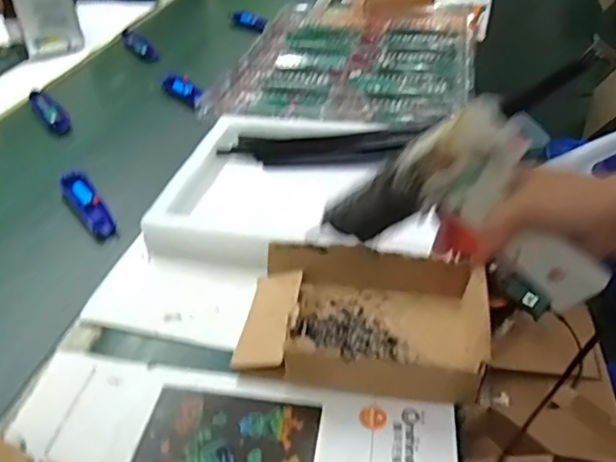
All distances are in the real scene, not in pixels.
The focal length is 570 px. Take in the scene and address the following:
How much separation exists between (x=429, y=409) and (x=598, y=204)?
212 mm

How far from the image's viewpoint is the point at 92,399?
495 mm

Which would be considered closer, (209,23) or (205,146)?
(205,146)

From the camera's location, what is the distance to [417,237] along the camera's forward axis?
47.5 centimetres

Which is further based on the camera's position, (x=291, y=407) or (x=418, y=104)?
(x=418, y=104)

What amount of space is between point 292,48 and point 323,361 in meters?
0.78

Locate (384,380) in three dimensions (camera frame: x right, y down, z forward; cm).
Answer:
(6.2, 12.2, 47.2)

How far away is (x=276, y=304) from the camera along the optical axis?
564 millimetres

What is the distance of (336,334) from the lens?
0.55 meters

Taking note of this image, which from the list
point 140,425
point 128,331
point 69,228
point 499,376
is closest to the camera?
point 140,425

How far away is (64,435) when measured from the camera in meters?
0.46

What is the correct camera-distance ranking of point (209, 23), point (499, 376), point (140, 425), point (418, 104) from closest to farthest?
point (140, 425) < point (418, 104) < point (499, 376) < point (209, 23)

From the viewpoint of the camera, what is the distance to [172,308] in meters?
0.58

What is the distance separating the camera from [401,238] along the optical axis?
49.2 cm

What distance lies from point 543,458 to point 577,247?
19.48 inches

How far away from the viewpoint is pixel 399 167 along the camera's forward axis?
0.43 metres

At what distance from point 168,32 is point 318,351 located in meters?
1.59

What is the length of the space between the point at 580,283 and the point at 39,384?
456 millimetres

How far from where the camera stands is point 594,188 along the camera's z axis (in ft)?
1.26

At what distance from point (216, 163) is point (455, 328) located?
1.280 ft

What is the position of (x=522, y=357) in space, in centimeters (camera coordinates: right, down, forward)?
(36.8, 21.8, 100.6)

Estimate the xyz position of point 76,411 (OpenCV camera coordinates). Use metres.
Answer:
(-0.201, 0.156, 0.484)

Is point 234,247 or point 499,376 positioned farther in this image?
point 499,376
